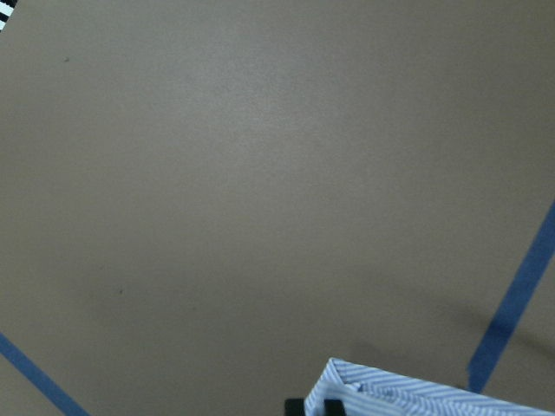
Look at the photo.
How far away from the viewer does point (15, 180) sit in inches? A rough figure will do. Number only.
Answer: 11
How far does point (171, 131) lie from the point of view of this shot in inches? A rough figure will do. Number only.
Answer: 10
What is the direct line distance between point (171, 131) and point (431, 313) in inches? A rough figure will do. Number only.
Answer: 7
